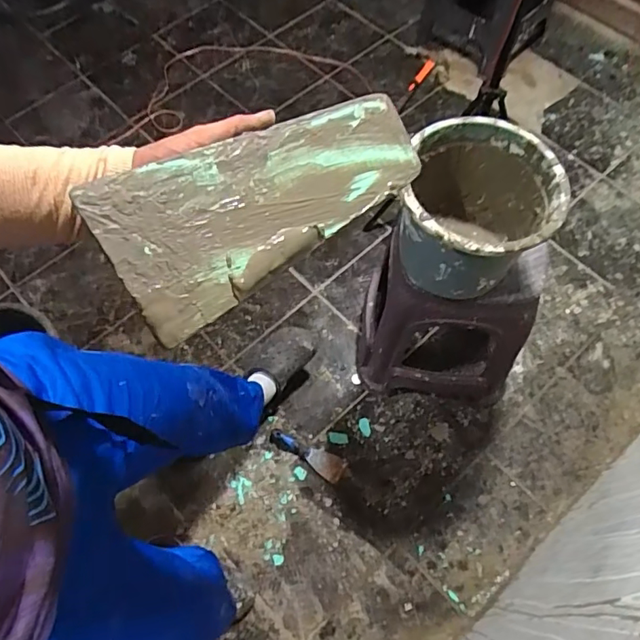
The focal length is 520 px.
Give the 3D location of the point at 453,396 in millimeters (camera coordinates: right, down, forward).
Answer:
(335, 193, 1301)

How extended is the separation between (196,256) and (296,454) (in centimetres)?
96.8

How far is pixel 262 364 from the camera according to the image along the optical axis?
1.22 metres

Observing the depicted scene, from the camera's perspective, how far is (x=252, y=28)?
1.90 metres

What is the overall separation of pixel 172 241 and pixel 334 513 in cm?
98.2

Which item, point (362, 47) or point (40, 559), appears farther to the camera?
point (362, 47)

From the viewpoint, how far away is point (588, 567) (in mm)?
814

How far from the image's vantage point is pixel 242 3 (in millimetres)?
1899

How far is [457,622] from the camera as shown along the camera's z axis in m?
1.09

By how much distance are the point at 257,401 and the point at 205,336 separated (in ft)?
0.97

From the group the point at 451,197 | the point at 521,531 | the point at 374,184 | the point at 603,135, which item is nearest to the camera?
the point at 374,184

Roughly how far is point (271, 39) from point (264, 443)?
1432 mm

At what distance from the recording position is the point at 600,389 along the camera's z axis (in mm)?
1313

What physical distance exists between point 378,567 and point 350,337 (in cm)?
55.8

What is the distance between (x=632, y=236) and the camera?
149.8 centimetres

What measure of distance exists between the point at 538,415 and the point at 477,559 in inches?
15.00

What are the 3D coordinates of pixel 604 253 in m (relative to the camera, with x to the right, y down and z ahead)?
(0.807, -0.188, 1.475)

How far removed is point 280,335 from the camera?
4.119 feet

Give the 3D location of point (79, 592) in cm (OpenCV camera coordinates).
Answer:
(-22.3, 25.4, 48.0)

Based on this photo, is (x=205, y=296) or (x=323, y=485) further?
(x=323, y=485)

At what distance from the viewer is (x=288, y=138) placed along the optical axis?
41.0 centimetres

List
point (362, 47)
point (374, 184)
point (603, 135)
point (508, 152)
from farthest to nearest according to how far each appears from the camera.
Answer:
point (362, 47), point (603, 135), point (508, 152), point (374, 184)
